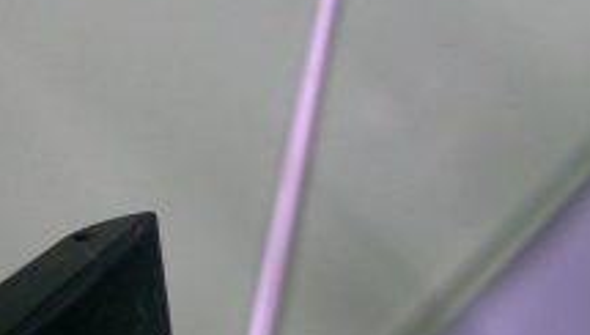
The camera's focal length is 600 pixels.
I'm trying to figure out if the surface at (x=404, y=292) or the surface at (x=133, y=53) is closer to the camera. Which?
surface at (x=404, y=292)
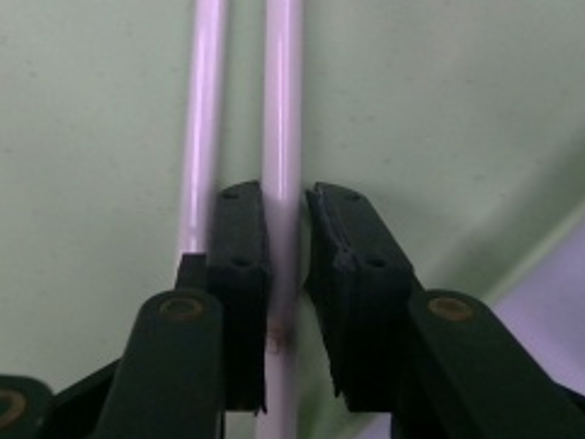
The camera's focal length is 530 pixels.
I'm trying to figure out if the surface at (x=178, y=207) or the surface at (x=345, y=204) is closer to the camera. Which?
surface at (x=345, y=204)
